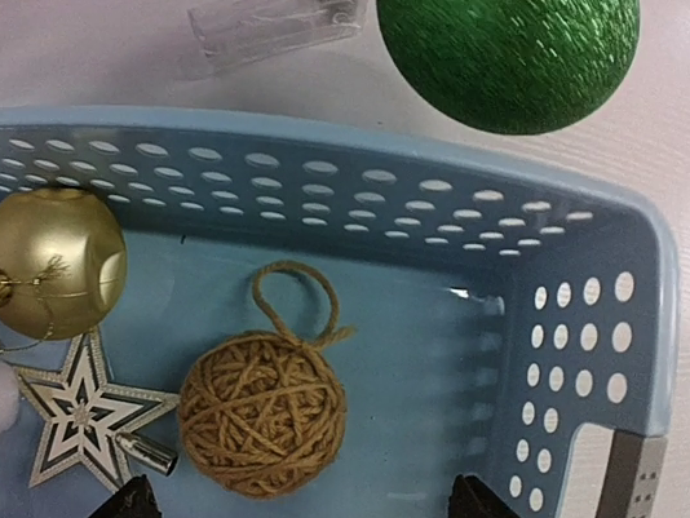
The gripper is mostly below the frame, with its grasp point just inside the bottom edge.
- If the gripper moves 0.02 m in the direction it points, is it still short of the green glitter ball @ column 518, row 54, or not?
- Yes
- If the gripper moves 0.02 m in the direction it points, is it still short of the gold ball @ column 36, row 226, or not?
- Yes
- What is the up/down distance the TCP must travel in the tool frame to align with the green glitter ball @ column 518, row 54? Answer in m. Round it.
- Up: 0.10 m
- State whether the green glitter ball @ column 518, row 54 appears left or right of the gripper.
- Right
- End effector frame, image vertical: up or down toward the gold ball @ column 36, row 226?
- Up
